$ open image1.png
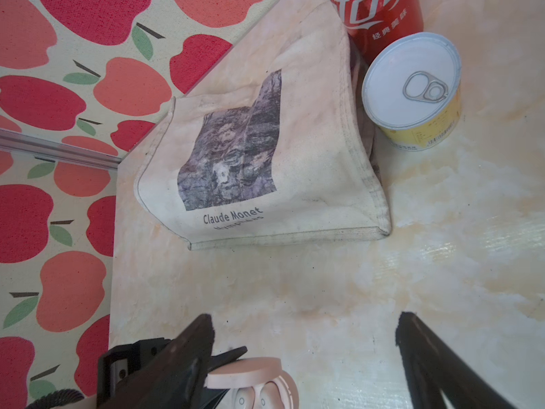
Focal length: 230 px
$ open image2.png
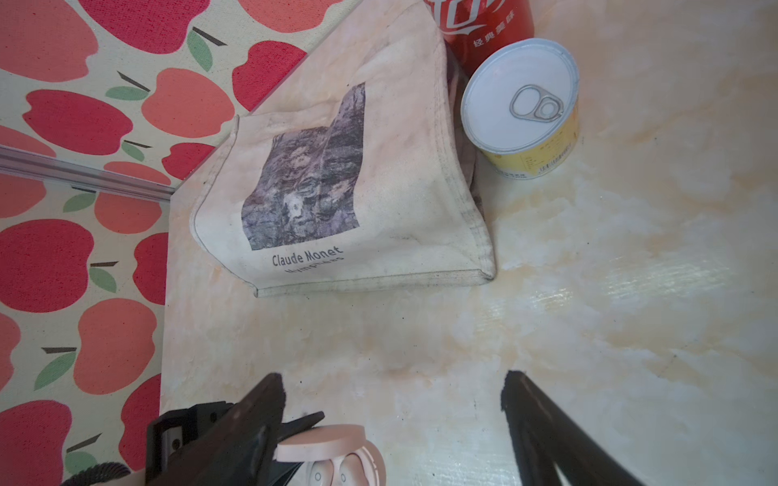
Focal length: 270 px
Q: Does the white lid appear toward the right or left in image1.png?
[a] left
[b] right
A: b
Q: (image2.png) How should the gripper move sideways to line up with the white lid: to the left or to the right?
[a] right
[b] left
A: a
